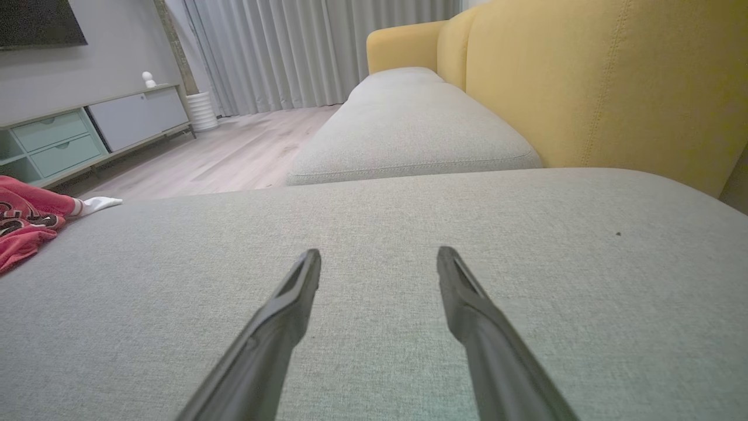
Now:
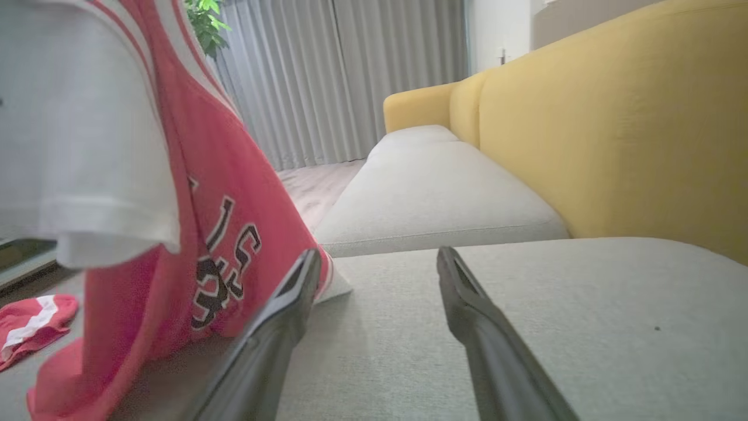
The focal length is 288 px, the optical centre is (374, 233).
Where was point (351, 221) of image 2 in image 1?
[328, 152]
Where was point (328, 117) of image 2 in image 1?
[306, 55]
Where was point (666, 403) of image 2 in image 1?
[617, 286]
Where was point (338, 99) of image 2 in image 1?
[316, 34]
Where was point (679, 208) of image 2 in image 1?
[651, 142]
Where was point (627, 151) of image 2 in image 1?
[608, 80]
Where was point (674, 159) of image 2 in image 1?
[652, 91]
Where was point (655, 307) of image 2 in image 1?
[616, 216]
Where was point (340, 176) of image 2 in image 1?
[320, 121]
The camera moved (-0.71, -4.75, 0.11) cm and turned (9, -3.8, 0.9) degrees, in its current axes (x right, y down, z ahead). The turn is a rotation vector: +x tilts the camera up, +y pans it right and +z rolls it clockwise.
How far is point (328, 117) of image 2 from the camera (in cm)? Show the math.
Same point in image 1: (306, 55)
Lens distortion: small
Without the rotation = (306, 55) rotated by (-9, 3.8, -0.9) degrees = (328, 115)
Shift in y = 115 - 117 = -2 px, too small to triangulate
Depth ~ 361.9 cm
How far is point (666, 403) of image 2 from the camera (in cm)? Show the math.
Same point in image 1: (617, 286)
Lens distortion: too large to triangulate
Depth ~ 17.9 cm
